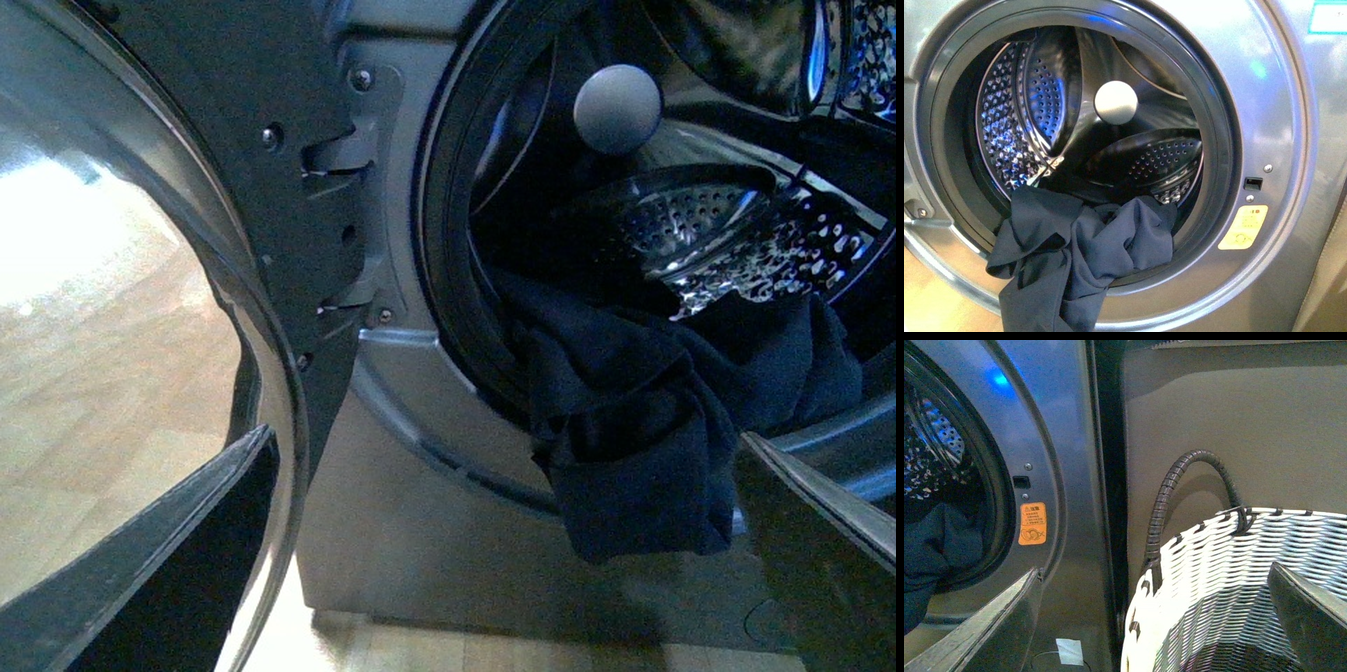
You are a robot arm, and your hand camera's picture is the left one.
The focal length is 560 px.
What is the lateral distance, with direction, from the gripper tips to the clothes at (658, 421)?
12.9 cm right or so.
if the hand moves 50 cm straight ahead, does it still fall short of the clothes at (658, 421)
No
